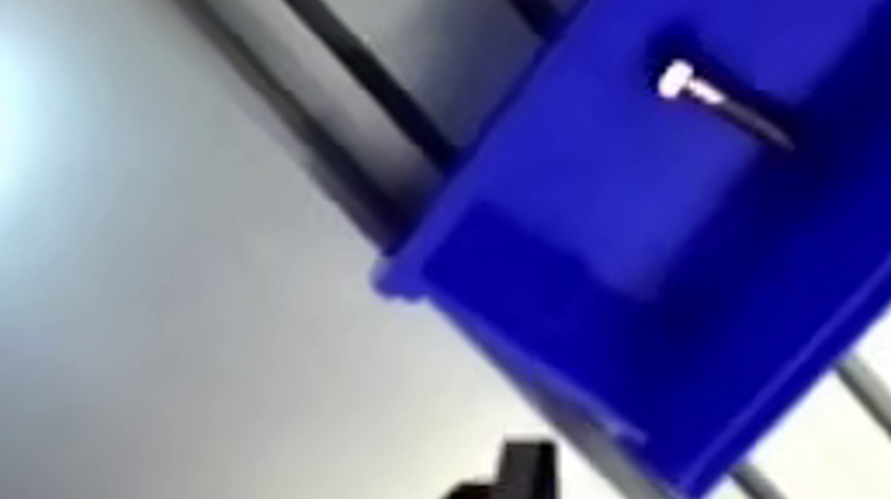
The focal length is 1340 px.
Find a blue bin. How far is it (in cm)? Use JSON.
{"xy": [663, 258], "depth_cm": 39.8}
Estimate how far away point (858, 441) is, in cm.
42.3
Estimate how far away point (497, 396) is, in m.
0.408
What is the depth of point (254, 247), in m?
0.391
